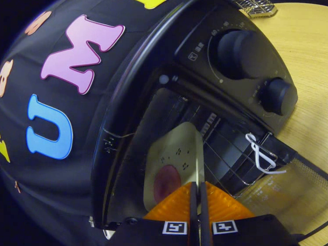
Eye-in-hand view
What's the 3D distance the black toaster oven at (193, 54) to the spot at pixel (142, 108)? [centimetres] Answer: 4.2 cm
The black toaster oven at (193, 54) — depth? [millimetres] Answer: 66 mm
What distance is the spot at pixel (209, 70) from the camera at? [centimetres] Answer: 7.2 cm
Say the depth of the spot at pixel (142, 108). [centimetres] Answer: 7.7 cm
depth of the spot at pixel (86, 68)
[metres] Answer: 0.504 m
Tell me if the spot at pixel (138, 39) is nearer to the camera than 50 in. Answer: yes
